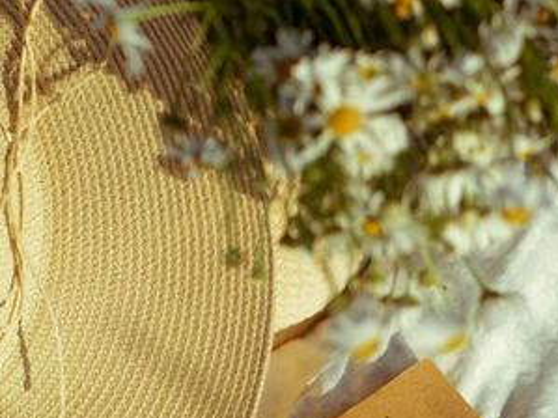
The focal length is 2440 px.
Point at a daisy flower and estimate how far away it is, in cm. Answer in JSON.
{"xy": [346, 112], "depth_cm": 91.6}
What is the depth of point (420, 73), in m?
0.927
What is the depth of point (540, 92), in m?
0.945
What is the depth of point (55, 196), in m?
1.140
